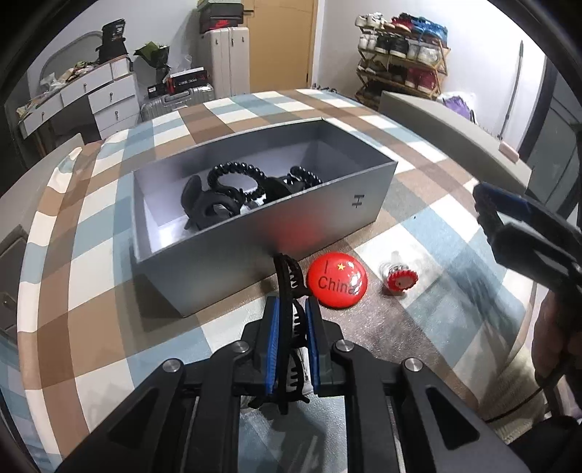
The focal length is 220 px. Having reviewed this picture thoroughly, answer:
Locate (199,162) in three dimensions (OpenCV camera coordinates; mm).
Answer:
(-75, -70, 161)

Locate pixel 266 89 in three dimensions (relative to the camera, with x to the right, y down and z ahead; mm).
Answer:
(-260, -1621, 1853)

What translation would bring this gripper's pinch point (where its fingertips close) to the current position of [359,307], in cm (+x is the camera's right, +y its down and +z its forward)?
(4.7, 0.6, 1.5)

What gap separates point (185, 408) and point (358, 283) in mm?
129

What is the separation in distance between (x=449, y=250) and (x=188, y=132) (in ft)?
1.35

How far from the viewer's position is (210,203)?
6.19 inches

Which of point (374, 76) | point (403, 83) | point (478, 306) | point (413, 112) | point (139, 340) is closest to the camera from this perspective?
point (139, 340)

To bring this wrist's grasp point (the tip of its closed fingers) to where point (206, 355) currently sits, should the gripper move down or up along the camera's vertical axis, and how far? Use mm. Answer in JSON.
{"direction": "down", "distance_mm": 31}

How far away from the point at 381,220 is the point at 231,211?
0.447ft

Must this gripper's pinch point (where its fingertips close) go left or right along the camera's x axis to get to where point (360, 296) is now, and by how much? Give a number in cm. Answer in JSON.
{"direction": "right", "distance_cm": 4.7}

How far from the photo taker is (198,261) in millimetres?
106

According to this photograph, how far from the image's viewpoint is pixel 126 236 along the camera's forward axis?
174 millimetres

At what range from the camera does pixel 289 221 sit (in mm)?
126

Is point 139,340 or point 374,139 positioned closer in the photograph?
point 139,340

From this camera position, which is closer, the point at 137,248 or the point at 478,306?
the point at 137,248

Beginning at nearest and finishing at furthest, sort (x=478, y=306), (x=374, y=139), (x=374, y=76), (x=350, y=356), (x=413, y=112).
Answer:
(x=350, y=356), (x=478, y=306), (x=374, y=139), (x=413, y=112), (x=374, y=76)

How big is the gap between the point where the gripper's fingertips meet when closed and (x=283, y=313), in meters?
0.01

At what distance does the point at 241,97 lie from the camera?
44.8 centimetres

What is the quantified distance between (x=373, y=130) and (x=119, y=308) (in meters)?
0.44

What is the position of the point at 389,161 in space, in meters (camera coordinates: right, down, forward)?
(0.077, -0.068, 0.154)

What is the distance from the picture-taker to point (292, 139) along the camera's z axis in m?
0.20

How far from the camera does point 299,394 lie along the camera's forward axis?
0.317ft

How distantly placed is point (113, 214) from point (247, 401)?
0.768 feet

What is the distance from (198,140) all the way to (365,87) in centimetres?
172.8

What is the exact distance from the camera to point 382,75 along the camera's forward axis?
113.1 cm

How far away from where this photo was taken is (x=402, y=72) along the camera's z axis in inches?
40.36
